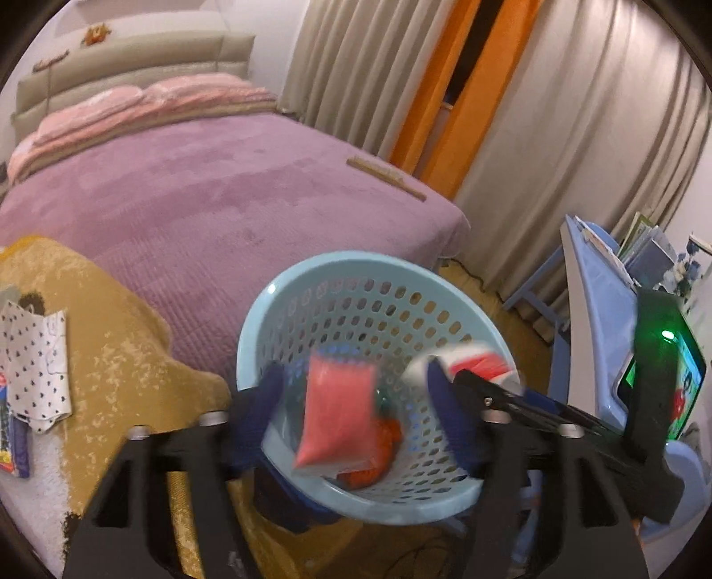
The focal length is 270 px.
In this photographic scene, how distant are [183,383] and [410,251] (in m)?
0.676

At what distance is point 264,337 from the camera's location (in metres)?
0.198

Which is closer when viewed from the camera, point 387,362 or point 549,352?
point 387,362

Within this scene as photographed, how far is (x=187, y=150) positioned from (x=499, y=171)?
156.1cm

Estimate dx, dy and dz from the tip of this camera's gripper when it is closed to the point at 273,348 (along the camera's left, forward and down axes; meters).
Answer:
(0.071, 0.093, 0.011)

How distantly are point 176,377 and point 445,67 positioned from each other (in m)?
1.856

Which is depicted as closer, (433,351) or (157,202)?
(433,351)

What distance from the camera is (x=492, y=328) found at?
283mm

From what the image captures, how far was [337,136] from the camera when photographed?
6.109ft

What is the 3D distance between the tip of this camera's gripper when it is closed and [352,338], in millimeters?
249

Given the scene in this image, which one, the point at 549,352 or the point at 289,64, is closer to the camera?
the point at 549,352

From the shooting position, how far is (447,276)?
1.678 metres

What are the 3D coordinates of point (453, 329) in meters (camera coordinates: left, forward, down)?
(-0.118, 0.320, 0.042)

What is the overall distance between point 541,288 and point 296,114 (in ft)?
7.864

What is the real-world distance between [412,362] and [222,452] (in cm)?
33.3

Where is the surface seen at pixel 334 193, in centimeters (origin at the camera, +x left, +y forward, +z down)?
(6.5, 77.2, -29.9)

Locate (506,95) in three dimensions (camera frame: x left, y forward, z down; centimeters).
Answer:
(-85.9, 108.0, -114.7)

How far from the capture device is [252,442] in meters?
0.079

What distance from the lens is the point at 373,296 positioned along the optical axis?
332 millimetres

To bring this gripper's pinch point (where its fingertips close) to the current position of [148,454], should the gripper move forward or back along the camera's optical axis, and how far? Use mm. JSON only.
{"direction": "back", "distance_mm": 75}

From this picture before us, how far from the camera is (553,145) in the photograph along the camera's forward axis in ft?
3.404

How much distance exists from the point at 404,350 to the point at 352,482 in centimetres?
20.2

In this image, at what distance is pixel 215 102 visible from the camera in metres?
1.119

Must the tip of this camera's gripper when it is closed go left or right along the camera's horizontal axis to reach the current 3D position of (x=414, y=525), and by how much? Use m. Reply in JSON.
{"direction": "right", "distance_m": 0.036}

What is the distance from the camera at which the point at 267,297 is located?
0.215 metres

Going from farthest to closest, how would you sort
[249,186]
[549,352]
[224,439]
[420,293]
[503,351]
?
[549,352]
[249,186]
[420,293]
[503,351]
[224,439]

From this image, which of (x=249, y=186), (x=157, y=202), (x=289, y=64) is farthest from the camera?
(x=289, y=64)
